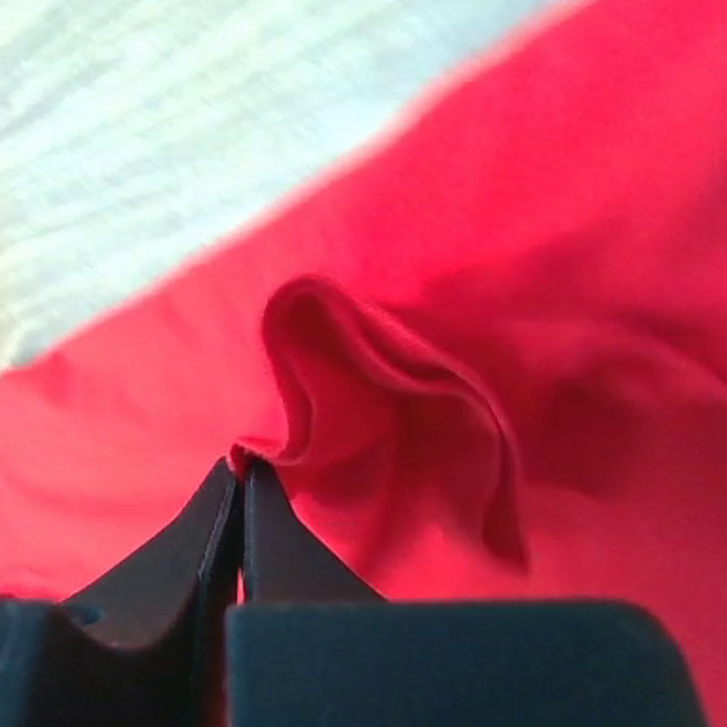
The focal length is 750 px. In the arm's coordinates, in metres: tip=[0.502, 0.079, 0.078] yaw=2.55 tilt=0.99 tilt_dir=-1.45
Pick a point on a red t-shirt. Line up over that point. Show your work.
Red t-shirt: at (401, 390)
Where the gripper would land: (329, 445)
Offset right in the image ~ 0.007 m
Offset up in the image ~ 0.011 m
Image right, in the arm's axes = (cos(yaw), sin(yaw)) = (cos(2.55), sin(2.55)) = (-0.830, 0.558)
Image up, in the arm's axes = (-sin(yaw), cos(yaw)) = (-0.558, -0.830)
Move = offset right * image right + offset up * image up = 0.007 * (-0.830, 0.558) + 0.011 * (-0.558, -0.830) = (-0.012, -0.005) m
Goal = tip + move = (0.502, 0.079) + (-0.012, -0.005) = (0.490, 0.074) m
Length of the move = sqrt((-0.012)**2 + (-0.005)**2) = 0.013 m
Already lined up (within 0.02 m)? 0.013 < 0.02, so yes
